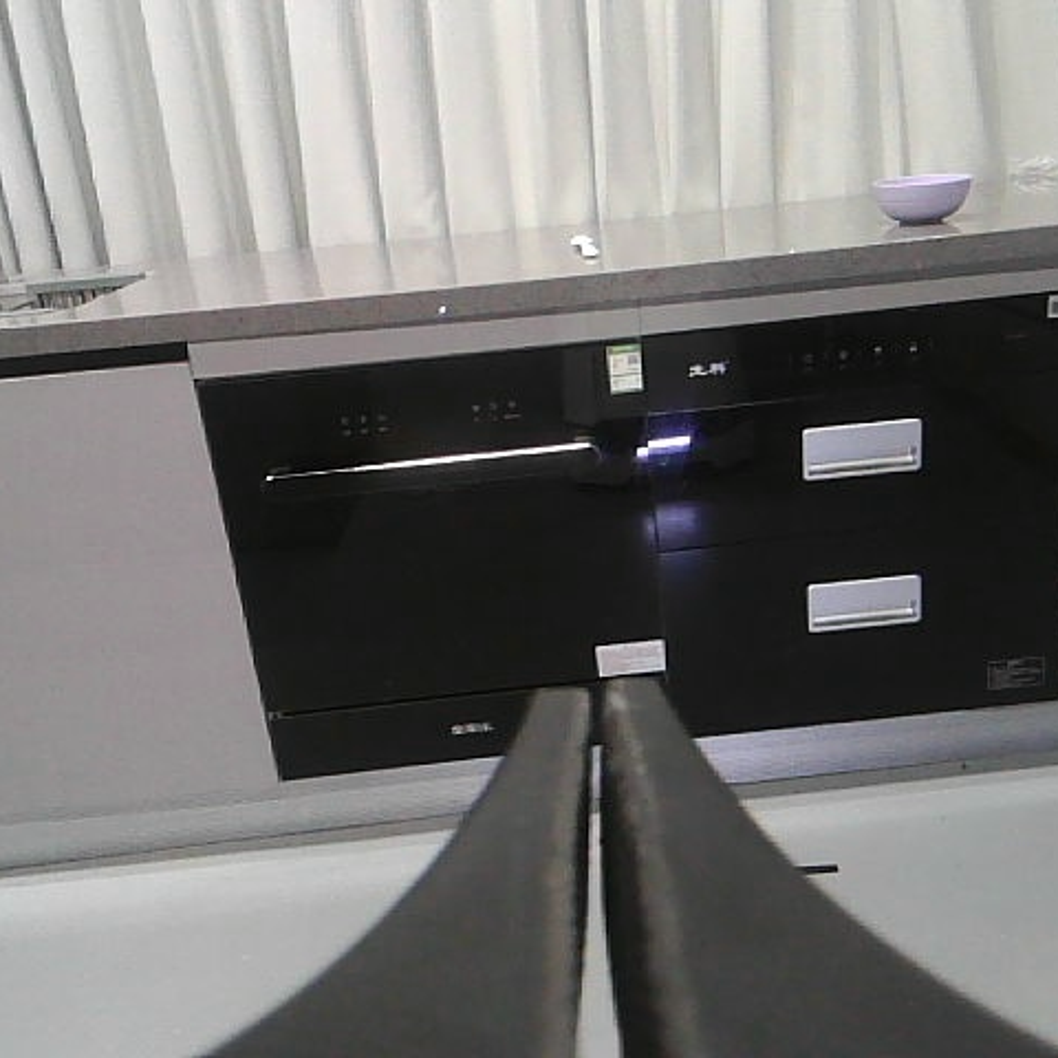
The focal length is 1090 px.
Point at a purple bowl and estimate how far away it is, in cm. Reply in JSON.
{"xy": [913, 199], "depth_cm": 155.9}
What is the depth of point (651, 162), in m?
2.014
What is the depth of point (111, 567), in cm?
148.3
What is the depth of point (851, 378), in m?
1.470
